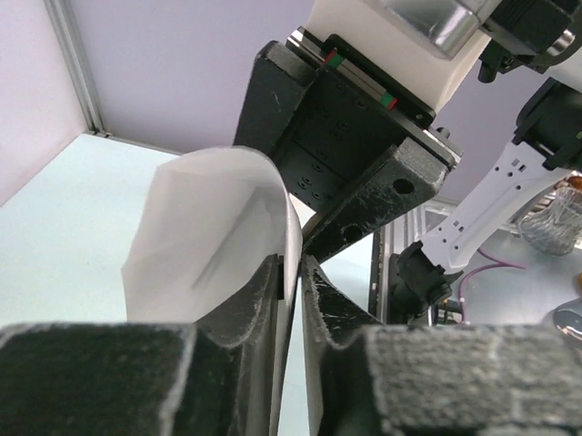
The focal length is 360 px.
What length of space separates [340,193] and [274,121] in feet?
0.14

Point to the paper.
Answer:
(293, 263)

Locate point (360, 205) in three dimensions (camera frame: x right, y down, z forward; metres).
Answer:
(0.028, -0.006, 0.150)

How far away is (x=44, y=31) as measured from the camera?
2.241 feet

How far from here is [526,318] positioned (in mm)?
649

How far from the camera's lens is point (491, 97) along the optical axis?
0.66m

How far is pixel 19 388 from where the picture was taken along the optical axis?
31mm

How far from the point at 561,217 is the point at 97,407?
2.952 ft

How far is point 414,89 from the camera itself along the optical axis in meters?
0.13

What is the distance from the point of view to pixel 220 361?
45 mm

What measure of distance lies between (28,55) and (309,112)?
2.527 feet

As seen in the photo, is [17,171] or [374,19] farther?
[17,171]

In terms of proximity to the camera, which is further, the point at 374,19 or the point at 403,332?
the point at 374,19

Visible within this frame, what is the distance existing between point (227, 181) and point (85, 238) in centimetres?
59.3

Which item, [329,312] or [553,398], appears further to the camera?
[329,312]

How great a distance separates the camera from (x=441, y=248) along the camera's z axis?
1.626ft

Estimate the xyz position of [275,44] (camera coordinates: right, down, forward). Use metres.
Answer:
(-0.007, -0.064, 0.129)

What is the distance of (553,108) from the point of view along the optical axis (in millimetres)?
375
